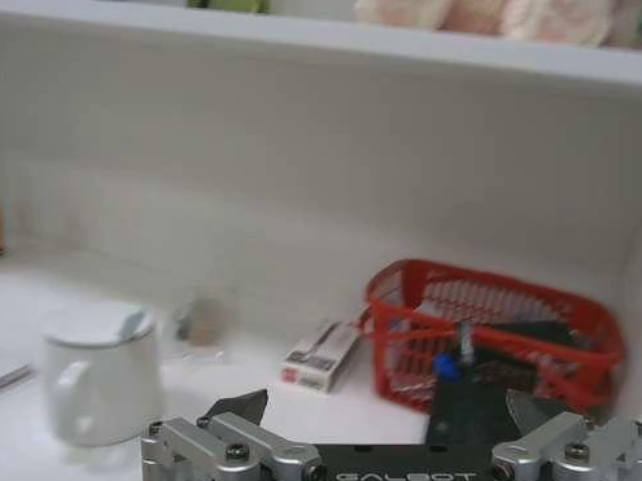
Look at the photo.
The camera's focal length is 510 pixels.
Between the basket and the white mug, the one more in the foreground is the white mug.
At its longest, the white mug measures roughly 4.7 inches.
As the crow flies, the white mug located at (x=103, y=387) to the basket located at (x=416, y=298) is 14.4 inches.
